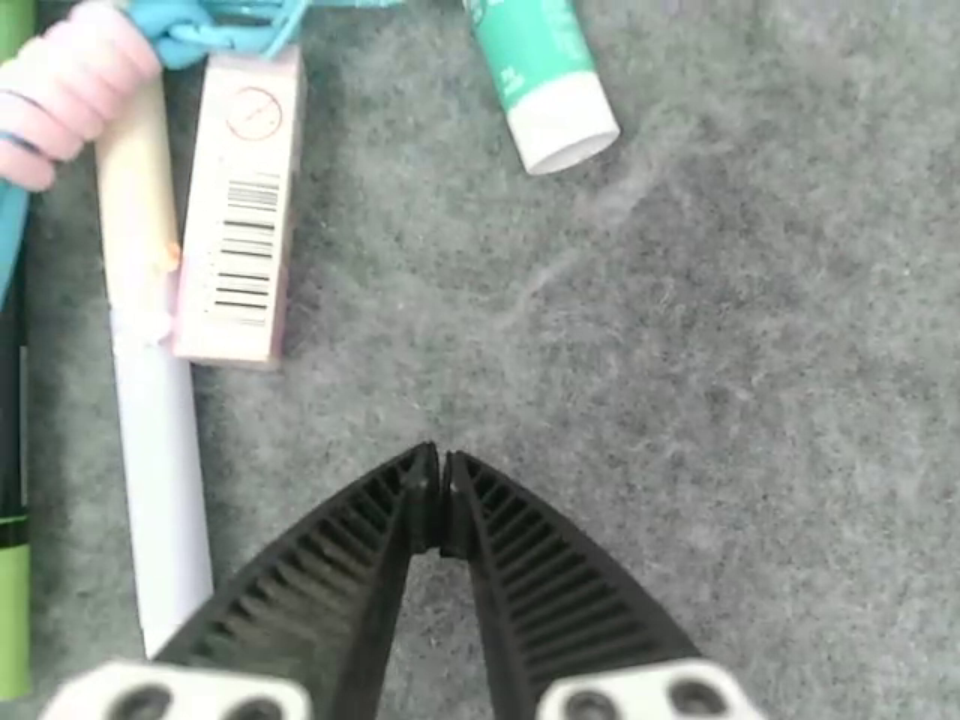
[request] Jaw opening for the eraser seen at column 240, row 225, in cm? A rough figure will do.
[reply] 2 centimetres
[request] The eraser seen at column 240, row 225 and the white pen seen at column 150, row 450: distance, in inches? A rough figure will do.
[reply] 2 inches
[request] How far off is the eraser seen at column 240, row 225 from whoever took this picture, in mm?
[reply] 141 millimetres
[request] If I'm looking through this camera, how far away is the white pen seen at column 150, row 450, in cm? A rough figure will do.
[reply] 13 centimetres
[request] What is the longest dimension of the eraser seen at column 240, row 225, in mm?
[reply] 64 millimetres
